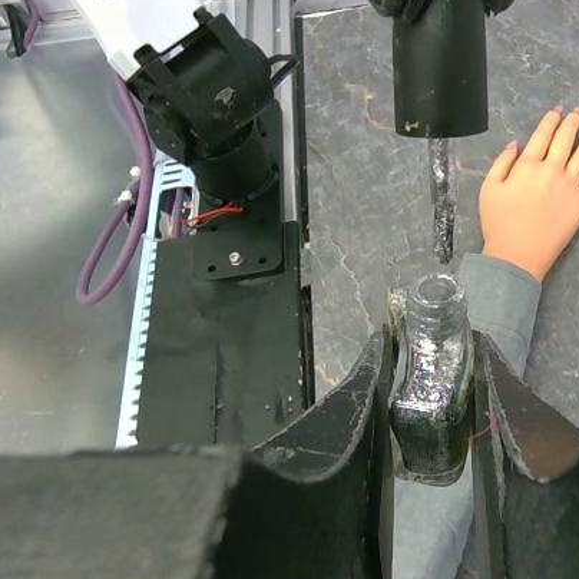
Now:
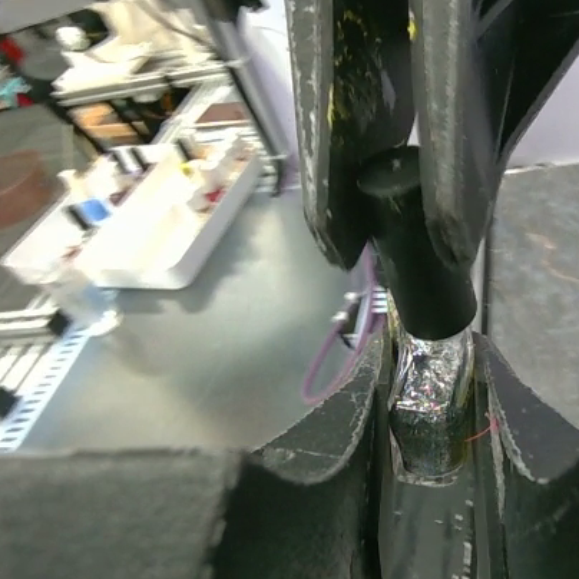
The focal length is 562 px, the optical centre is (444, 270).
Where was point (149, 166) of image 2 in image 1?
out of view
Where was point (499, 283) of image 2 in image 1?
[315, 141]
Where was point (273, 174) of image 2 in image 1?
[4, 27]
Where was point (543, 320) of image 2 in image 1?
[367, 177]
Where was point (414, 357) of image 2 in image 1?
moved
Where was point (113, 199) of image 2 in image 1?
out of view
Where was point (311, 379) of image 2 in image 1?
[94, 274]
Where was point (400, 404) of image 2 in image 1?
moved
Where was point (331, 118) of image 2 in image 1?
moved
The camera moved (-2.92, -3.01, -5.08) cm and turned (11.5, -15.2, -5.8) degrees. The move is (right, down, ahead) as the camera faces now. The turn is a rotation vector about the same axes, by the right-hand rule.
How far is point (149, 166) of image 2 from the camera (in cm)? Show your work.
In image 1: out of view, so can't triangulate
Depth by eye ≈ 83.7 cm
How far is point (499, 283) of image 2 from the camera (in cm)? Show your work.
In image 1: (315, 141)
Lens distortion: small
With the camera's turn undone = (315, 141) rotated by (-11.5, 15.2, 5.8) degrees = (475, 254)
Parallax in y = 254 − 283 = -29 px
Pixels from centre = 254 − 270 = -16 px
Depth = (focal length × move down − pixels from centre × move ahead) ÷ parallax = (562 × (-3.01) − (-16) × (-5.08)) ÷ (-29) = (-1691.62 − 81.28) ÷ (-29) = -1772.9 ÷ (-29) = 61.1 cm
